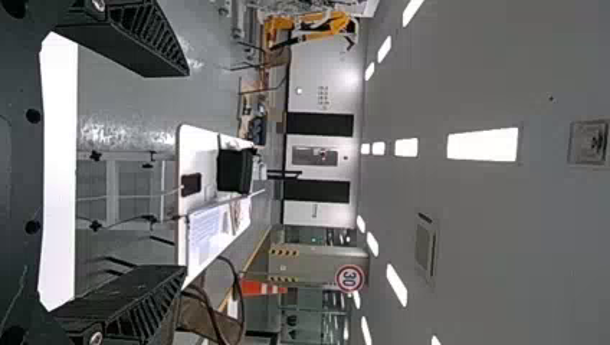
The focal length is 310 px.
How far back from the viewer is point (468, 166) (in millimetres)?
3122

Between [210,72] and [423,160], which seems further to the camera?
[423,160]

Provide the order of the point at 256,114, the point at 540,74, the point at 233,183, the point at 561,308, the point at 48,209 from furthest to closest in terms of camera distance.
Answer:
the point at 256,114, the point at 540,74, the point at 561,308, the point at 233,183, the point at 48,209

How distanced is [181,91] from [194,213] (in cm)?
183.3

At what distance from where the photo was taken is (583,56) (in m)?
1.83

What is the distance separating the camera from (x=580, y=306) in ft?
5.85

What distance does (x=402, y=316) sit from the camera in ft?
16.16

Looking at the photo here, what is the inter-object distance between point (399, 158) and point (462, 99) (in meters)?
2.23

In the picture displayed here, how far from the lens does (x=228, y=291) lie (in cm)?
448.3

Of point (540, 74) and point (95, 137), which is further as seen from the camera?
point (540, 74)

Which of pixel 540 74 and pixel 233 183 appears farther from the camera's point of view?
pixel 540 74

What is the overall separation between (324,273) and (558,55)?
259.88 inches

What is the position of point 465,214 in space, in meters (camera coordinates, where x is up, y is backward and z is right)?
(-0.444, -3.123, 1.609)

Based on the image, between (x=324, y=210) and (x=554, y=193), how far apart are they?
691.9 cm

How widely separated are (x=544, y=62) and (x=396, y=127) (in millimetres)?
3604

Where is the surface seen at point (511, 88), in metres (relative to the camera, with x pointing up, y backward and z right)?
(0.665, -2.481, 1.653)

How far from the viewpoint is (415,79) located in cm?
484.0

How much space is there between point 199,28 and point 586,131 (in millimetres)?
3165

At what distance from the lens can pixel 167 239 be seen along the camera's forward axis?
245.5 cm

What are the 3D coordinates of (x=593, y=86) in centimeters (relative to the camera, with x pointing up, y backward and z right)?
(47.9, -175.7, 163.6)

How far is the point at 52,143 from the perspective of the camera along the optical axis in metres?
0.48

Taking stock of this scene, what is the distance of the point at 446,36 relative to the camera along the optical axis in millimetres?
3735

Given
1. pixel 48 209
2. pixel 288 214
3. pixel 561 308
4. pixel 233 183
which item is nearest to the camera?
pixel 48 209
